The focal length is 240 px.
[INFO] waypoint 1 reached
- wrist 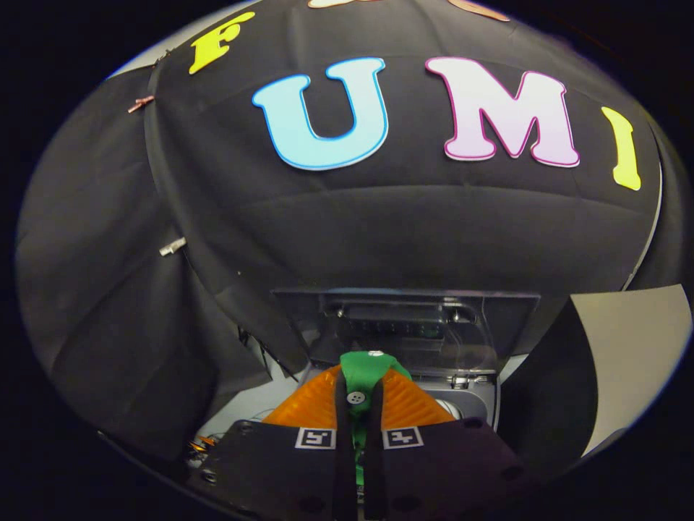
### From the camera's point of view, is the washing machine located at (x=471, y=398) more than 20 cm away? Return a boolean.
true

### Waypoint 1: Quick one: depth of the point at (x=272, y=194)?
60.1 cm

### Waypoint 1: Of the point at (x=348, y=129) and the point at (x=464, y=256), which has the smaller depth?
the point at (x=348, y=129)

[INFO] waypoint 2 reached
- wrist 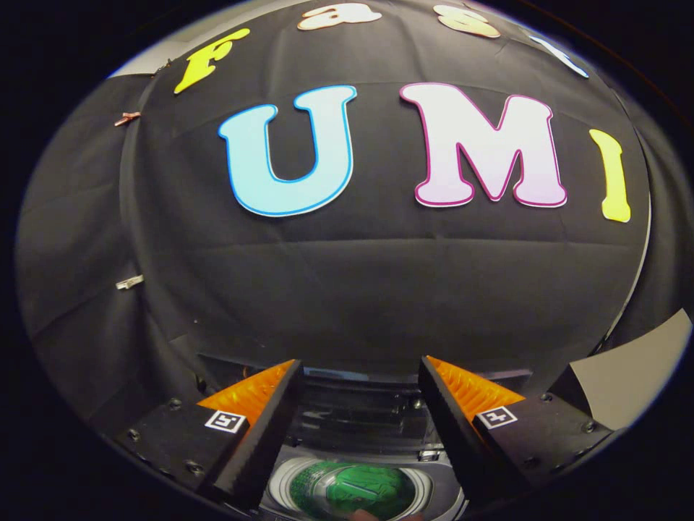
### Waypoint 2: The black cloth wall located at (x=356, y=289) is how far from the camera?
50.3 cm

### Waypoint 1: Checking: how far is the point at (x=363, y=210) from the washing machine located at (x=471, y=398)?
50.8 cm

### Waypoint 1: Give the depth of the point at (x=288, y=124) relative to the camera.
47.0 cm

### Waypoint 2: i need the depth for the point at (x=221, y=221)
51.6 cm

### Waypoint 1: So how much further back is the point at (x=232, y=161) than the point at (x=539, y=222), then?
12.8 cm

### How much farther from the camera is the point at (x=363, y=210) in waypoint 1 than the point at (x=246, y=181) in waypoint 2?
9.2 cm

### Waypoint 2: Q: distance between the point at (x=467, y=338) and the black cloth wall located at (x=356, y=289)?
30.5 cm

